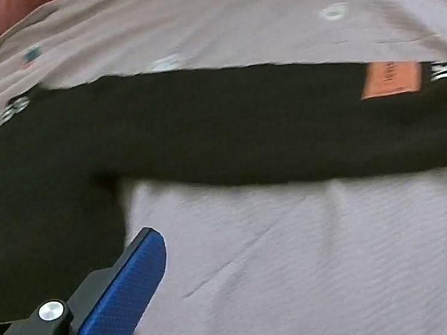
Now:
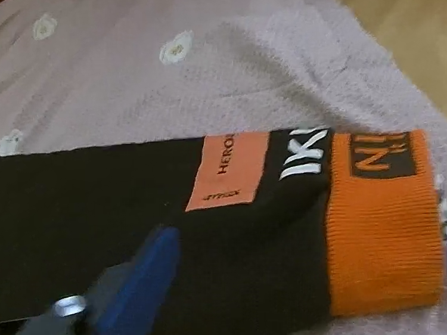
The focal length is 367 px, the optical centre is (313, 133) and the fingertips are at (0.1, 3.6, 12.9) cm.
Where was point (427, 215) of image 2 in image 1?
out of view
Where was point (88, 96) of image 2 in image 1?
[253, 35]
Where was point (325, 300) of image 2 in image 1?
out of view
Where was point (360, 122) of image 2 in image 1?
out of view
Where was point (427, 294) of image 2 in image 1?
out of view
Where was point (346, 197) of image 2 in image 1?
out of view
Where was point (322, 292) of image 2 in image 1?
out of view
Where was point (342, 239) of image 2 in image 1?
out of view
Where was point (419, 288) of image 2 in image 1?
out of view
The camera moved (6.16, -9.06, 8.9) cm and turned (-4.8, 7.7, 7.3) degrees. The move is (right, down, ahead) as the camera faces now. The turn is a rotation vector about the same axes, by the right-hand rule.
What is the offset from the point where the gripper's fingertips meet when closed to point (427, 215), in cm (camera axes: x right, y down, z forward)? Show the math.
Match in image 1: out of view, so can't triangulate
Depth ≈ 14.8 cm
Right of the camera ≈ 4.8 cm
Down from the camera ≈ 3.5 cm
From the fingertips = (right, down, depth) − fingertips = (4.8, 3.5, 14.8) − (0.1, 3.6, 12.9) = (4.7, -0.1, 1.9) cm
Between the fingers? no
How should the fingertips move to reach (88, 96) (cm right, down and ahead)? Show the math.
Match in image 1: (253, 35)
Lens distortion: too large to triangulate
Depth ≈ 25.7 cm
Right of the camera ≈ -18.3 cm
Down from the camera ≈ -3.0 cm
From the fingertips = (right, down, depth) − fingertips = (-18.3, -3.0, 25.7) − (0.1, 3.6, 12.9) = (-18.4, -6.6, 12.8) cm
Between the fingers? no
